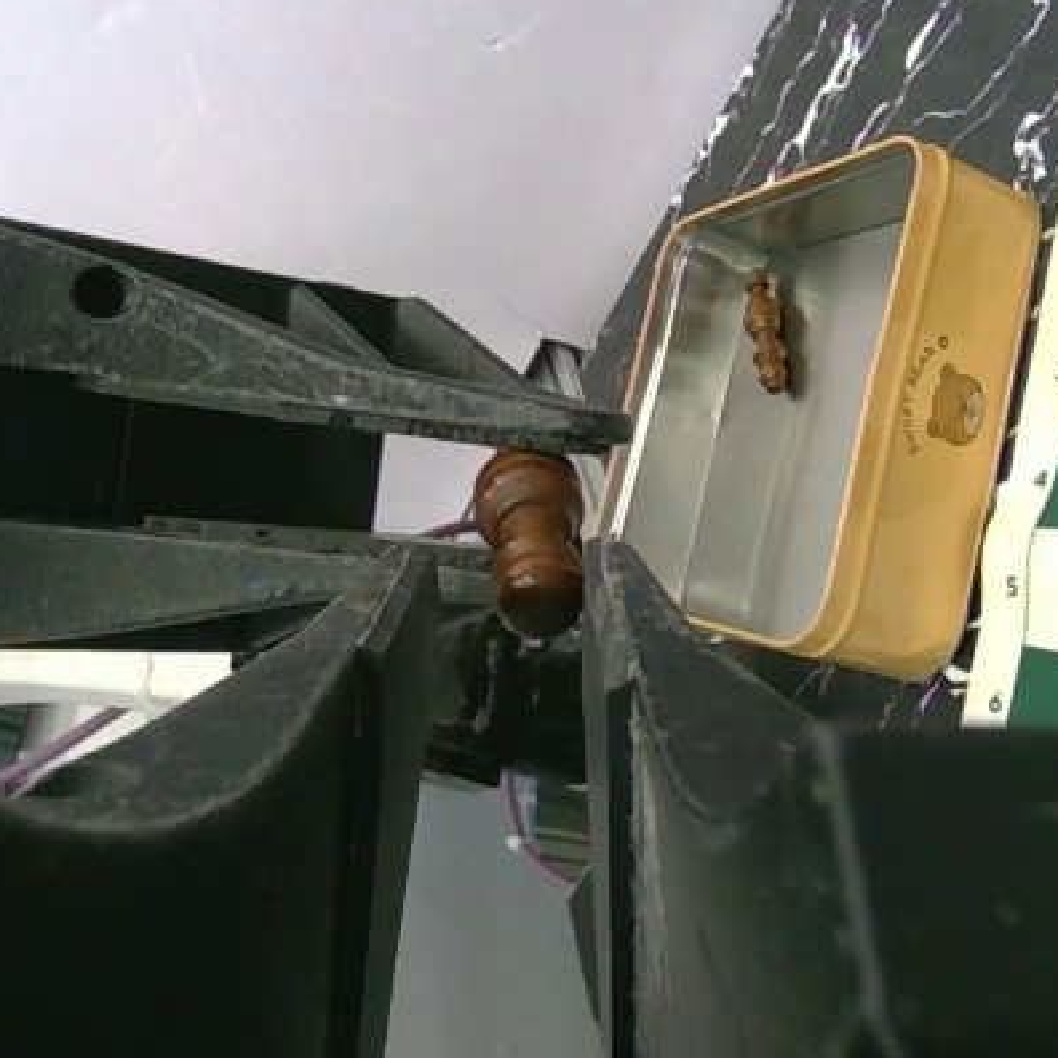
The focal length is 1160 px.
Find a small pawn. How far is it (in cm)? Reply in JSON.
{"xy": [524, 484], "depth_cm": 15.7}
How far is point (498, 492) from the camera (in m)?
0.158
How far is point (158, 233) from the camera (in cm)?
70.8
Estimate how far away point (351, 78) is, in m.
0.674
